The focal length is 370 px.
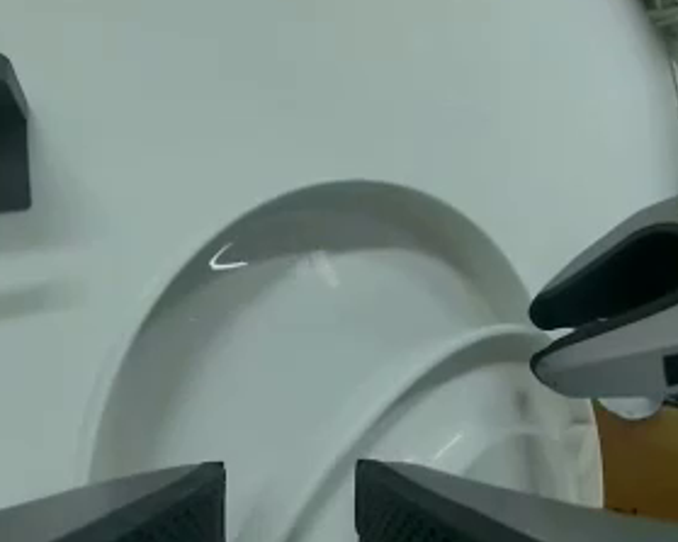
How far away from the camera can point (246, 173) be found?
14.09 inches

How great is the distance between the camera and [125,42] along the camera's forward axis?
0.942ft

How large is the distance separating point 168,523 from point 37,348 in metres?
0.292

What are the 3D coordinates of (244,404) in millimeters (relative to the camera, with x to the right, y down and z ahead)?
(-46, 66, 169)

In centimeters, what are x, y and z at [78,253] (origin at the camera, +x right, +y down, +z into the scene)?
(-22.3, -1.7, 26.9)

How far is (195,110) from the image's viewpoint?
0.329 metres

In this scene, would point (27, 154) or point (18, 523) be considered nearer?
point (18, 523)

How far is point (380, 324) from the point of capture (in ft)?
0.755

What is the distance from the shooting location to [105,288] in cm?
28.1

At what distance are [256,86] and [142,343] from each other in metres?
0.330

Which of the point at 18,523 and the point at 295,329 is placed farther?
the point at 295,329

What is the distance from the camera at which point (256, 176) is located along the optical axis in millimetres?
364

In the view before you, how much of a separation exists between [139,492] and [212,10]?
1.442 ft

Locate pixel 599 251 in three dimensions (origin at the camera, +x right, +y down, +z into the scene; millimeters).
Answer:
(146, -12, 187)

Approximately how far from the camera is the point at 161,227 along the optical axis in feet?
1.018

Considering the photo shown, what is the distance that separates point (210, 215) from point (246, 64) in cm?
17.3

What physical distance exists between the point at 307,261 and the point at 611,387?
158 mm

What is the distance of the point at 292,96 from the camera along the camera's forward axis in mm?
389

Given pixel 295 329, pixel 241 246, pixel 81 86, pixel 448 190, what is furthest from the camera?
pixel 448 190

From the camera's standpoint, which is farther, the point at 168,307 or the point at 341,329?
the point at 341,329

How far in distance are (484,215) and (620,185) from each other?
2.379ft

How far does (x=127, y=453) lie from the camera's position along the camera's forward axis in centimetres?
12.1

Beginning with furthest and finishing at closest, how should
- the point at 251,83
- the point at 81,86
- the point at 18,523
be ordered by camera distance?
the point at 251,83 → the point at 81,86 → the point at 18,523
